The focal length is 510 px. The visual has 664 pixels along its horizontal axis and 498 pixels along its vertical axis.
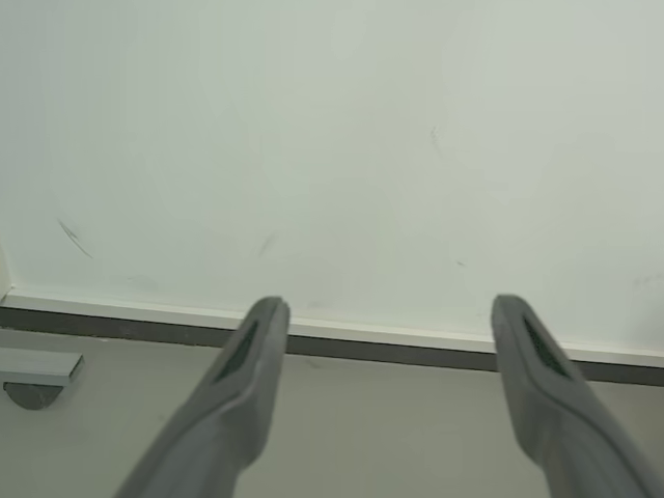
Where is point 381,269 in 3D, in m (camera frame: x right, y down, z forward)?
(0.071, 0.029, 0.715)

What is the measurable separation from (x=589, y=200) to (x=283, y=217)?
406 millimetres

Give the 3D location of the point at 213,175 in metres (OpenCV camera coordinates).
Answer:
(-0.148, -0.092, 0.659)

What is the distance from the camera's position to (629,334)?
0.750 metres

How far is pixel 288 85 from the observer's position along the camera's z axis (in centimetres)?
59.8

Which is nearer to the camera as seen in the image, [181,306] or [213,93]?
[213,93]

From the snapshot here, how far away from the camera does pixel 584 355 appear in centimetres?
75.7

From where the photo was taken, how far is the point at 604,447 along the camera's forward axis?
6.7 centimetres

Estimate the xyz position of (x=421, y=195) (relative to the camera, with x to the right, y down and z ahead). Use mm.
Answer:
(118, -69, 655)

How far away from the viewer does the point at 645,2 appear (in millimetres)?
526

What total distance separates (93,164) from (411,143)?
15.59 inches

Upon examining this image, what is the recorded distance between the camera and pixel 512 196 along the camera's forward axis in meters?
0.649

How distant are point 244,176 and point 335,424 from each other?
352mm

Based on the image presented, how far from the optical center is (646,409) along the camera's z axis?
744mm

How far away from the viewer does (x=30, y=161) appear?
0.664 meters

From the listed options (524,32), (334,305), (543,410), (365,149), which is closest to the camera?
(543,410)

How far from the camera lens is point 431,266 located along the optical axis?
2.320 feet

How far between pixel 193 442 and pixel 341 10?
560 mm

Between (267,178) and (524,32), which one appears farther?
(267,178)

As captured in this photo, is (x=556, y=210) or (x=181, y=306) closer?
(x=556, y=210)

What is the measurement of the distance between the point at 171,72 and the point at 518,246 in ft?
1.604

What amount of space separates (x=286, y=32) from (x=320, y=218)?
22.8cm

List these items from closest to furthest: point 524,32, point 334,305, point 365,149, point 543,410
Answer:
1. point 543,410
2. point 524,32
3. point 365,149
4. point 334,305
